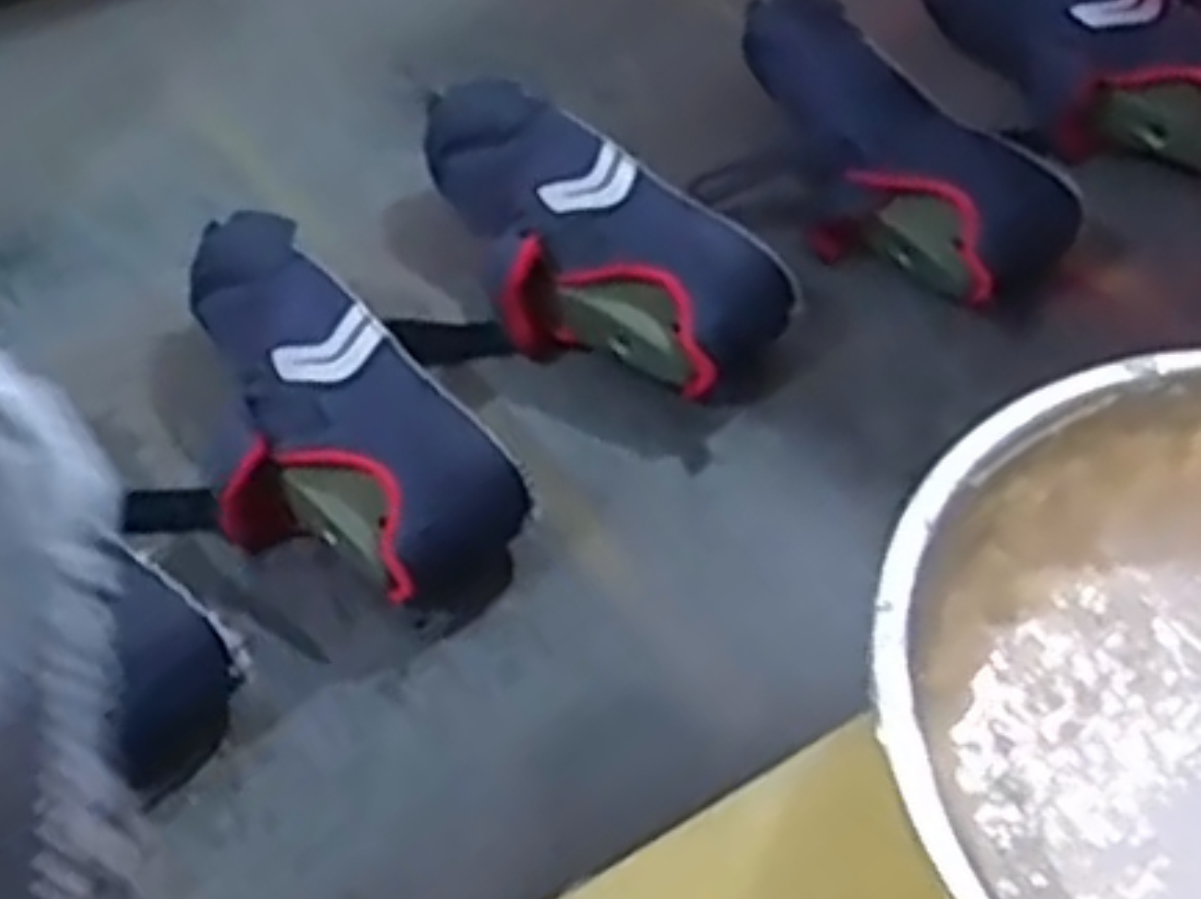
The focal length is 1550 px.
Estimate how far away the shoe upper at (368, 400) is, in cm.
73.7
